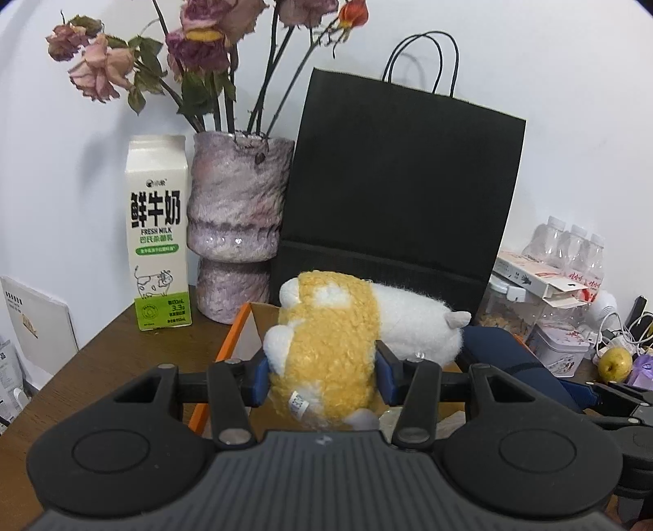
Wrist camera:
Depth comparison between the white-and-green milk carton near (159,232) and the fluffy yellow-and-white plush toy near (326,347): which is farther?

white-and-green milk carton

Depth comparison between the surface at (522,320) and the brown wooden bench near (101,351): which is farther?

surface at (522,320)

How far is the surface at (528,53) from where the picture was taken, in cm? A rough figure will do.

31

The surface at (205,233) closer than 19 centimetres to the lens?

No

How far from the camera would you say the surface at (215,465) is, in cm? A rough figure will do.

5

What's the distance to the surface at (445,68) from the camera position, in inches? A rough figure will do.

14

